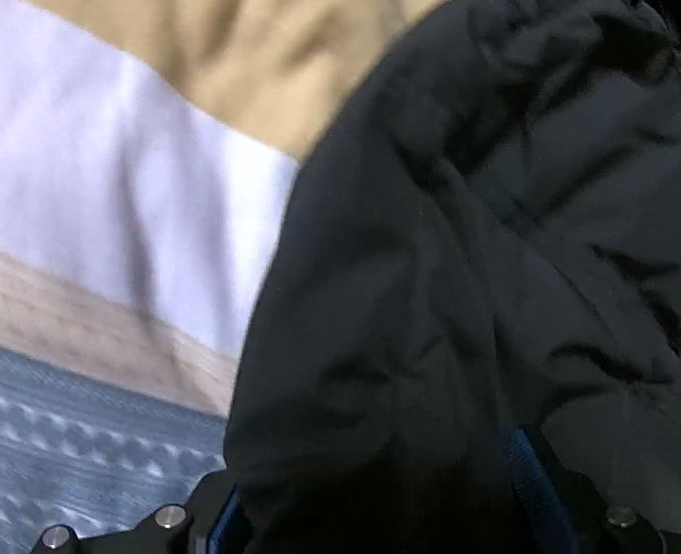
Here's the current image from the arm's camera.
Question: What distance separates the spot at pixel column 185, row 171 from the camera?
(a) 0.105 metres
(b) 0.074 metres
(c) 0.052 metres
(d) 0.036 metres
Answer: a

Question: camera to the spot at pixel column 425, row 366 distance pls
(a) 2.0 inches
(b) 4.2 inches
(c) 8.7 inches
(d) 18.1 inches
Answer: b

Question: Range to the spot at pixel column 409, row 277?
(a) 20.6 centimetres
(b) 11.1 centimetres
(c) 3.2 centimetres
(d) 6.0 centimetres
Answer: b

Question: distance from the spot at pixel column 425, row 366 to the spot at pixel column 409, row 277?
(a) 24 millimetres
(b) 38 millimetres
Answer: a

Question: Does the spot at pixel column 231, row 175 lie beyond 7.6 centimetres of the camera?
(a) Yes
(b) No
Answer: a

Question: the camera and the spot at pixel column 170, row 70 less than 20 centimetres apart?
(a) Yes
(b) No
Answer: a

